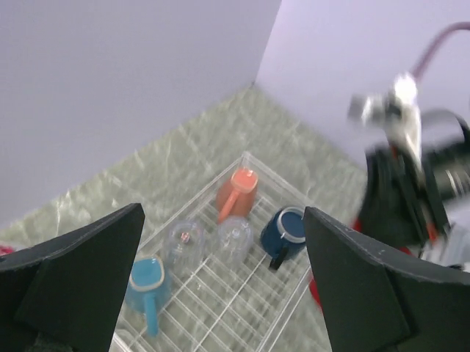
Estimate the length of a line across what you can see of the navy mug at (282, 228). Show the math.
Physical size ≈ 9.8 cm
Edge pixels: (281, 209), (284, 261)
Apparent size = √((284 - 281)² + (261 - 209)²) = 52 px
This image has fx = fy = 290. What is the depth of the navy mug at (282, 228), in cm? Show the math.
Depth = focal length × physical size / apparent size = 290 × 9.8 / 52 = 54.7 cm
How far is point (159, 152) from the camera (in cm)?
73.5
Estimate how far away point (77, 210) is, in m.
0.602
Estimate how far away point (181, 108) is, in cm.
76.7
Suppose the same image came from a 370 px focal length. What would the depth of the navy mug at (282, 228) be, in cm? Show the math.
Depth = focal length × physical size / apparent size = 370 × 9.8 / 52 = 69.7 cm
